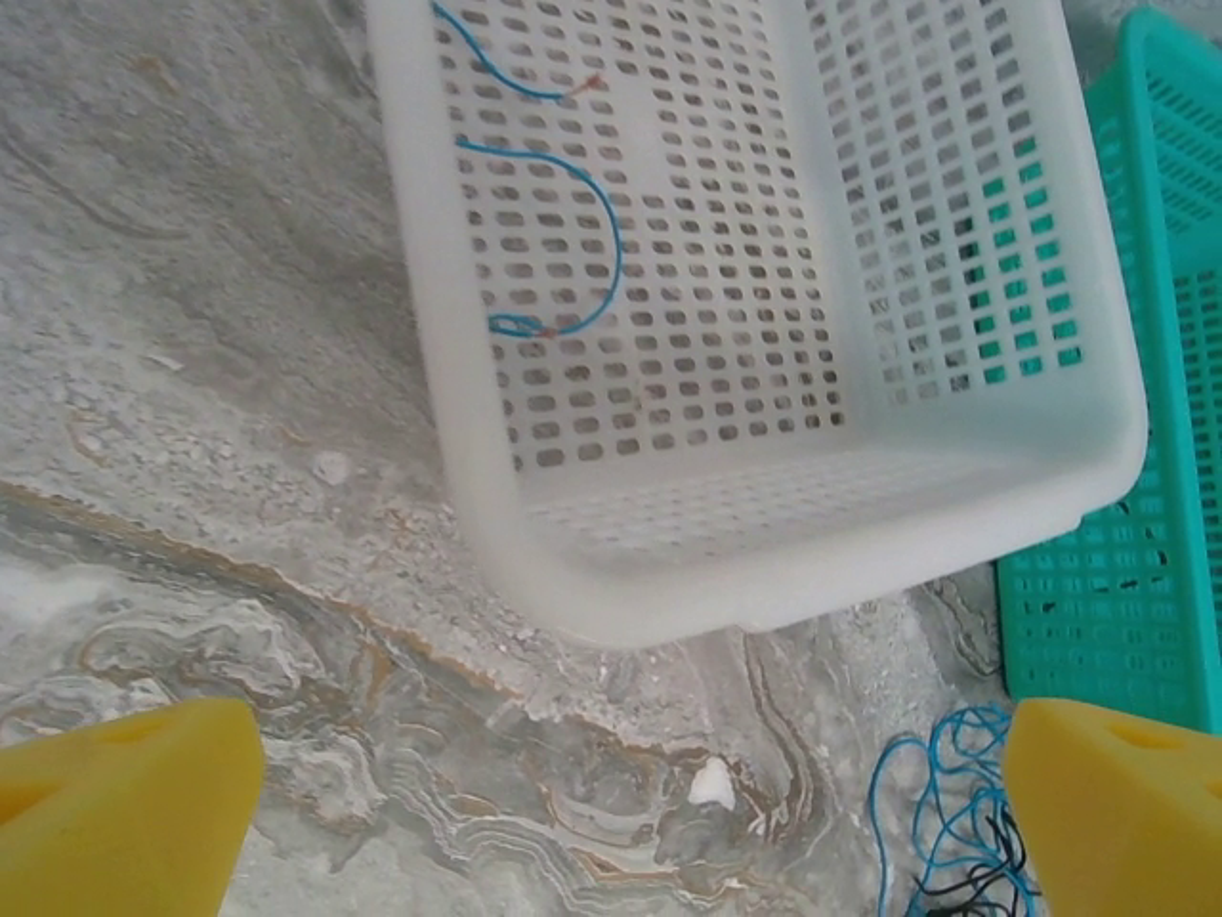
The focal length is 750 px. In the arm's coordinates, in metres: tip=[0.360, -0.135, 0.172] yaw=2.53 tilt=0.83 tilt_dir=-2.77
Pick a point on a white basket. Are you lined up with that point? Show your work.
White basket: pixel (442, 383)
Spot straight below the gripper: (359, 673)
Error right in the picture ≈ -0.011 m (measured parallel to the ground, though from here the point appears right of the landing spot)
Error up in the picture ≈ 0.059 m
Picture right, in the arm's axes = (cos(yaw), sin(yaw)) = (cos(2.53), sin(2.53)) = (-0.819, 0.574)
Picture up, in the arm's axes = (-sin(yaw), cos(yaw)) = (-0.574, -0.819)
Move = error right × picture right + error up × picture up = -0.011 × (-0.819, 0.574) + 0.059 × (-0.574, -0.819) = (-0.025, -0.055) m
Target = tip + move = (0.360, -0.135) + (-0.025, -0.055) = (0.335, -0.190) m
Distance to move = √((-0.025)² + (-0.055)²) = 0.060 m
Lined up (within 0.02 m)? 0.060 ≥ 0.02, so no
